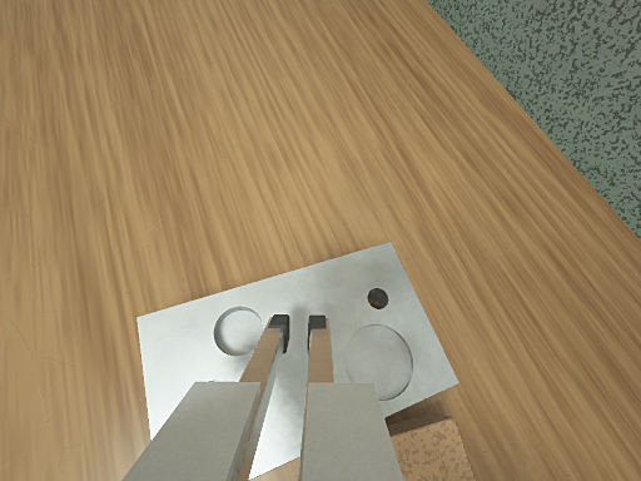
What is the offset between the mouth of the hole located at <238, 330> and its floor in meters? Approximately 0.013 metres.
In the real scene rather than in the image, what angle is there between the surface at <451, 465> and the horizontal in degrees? Approximately 0 degrees.
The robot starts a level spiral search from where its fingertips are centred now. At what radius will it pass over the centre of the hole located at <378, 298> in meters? Approximately 0.066 metres.
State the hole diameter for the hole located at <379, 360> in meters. Approximately 0.048 metres.
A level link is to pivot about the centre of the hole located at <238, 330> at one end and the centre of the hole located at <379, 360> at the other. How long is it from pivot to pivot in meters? Approximately 0.096 metres.
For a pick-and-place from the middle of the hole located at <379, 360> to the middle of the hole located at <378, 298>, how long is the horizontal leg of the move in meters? Approximately 0.042 metres.
